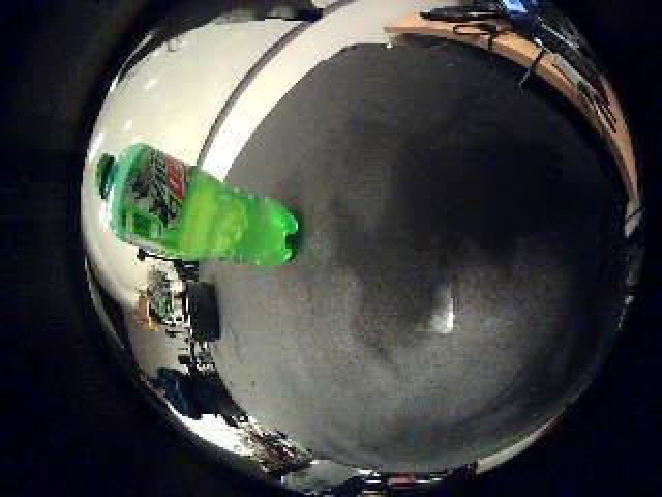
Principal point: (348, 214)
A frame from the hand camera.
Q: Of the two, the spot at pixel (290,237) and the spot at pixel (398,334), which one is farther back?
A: The spot at pixel (290,237)
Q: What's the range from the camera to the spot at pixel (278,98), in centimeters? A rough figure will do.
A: 44 cm
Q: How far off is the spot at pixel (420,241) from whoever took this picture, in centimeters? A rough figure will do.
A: 10 cm
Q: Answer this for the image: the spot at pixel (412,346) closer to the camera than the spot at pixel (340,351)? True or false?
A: True
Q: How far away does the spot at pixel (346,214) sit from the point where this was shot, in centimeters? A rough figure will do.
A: 14 cm
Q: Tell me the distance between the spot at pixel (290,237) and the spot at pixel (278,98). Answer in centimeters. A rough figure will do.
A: 55 cm
